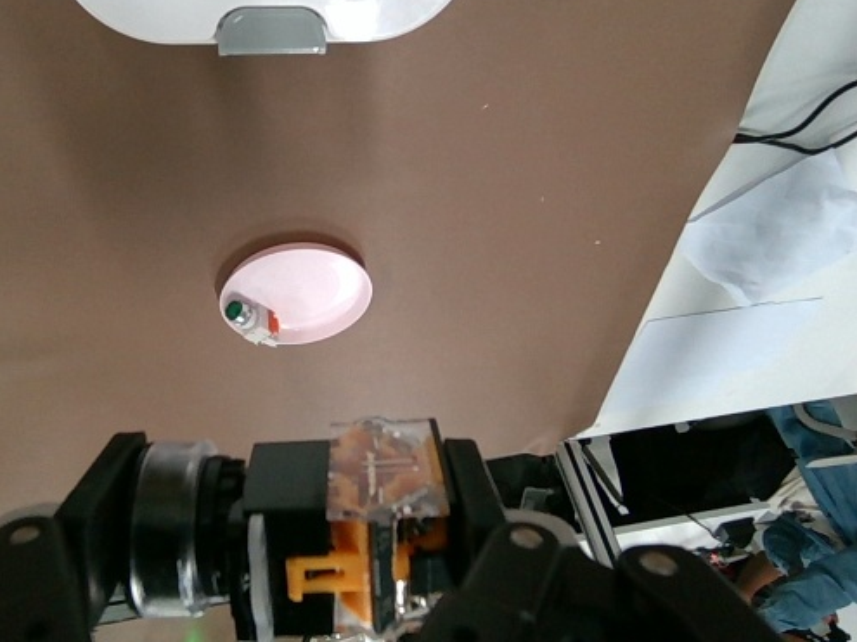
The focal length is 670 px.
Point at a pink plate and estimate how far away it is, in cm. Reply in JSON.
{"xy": [314, 286], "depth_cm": 79.5}
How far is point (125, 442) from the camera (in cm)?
15.0
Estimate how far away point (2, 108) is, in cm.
57.5
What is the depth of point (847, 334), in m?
1.130
